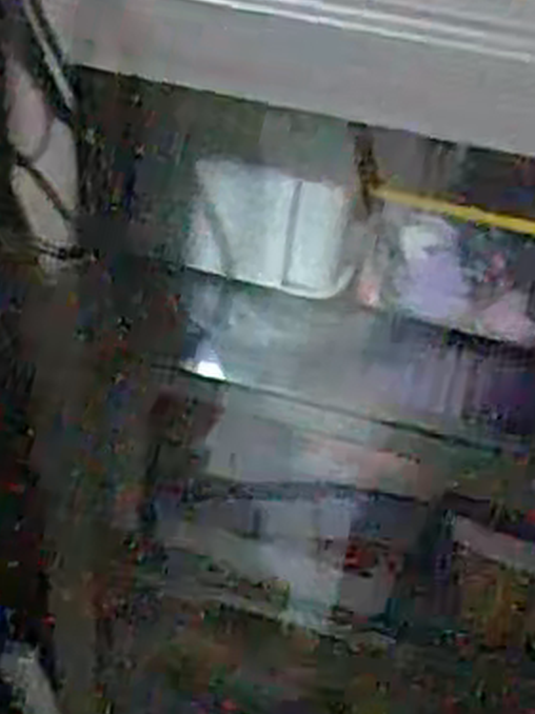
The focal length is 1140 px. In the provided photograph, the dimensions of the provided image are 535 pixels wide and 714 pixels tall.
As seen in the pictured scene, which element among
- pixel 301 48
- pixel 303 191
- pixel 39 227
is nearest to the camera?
pixel 301 48

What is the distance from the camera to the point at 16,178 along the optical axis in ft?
2.006

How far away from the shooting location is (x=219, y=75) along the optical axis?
54.4 centimetres

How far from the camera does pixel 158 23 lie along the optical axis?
527 mm

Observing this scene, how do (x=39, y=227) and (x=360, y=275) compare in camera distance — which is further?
(x=360, y=275)

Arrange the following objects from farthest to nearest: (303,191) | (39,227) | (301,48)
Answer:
1. (303,191)
2. (39,227)
3. (301,48)

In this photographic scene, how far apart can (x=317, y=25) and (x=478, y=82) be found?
2.95 inches

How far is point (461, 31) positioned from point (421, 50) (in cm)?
1.8

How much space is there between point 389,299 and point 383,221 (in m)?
0.067

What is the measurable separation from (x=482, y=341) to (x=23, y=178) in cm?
33.0

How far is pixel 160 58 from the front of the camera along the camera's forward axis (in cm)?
54.3

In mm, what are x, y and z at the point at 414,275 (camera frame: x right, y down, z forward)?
(92, -51, 744)

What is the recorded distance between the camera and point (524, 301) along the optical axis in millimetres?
743

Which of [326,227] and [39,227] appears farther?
[326,227]

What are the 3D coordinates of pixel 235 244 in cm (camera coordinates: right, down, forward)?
(-2.3, -7.3, 75.9)

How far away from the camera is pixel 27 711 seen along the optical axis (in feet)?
2.867

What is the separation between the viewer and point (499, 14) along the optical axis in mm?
500

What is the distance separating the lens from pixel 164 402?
76.0 centimetres

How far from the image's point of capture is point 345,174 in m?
0.692

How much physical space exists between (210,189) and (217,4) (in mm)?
216

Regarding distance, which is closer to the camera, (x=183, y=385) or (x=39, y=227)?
(x=39, y=227)

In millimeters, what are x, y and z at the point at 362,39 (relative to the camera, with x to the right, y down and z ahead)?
(40, -139, 517)

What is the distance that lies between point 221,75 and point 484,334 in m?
0.302
